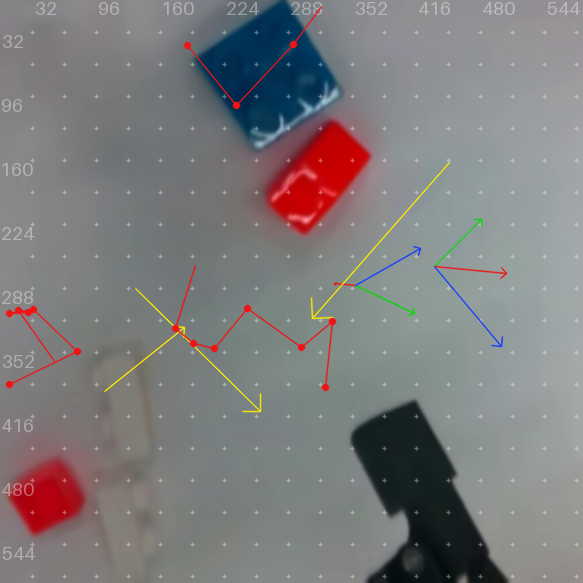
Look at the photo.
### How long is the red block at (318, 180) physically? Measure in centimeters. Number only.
3.1

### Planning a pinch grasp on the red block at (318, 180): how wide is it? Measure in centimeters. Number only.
1.6

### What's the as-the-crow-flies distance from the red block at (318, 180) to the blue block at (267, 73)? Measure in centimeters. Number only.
3.3

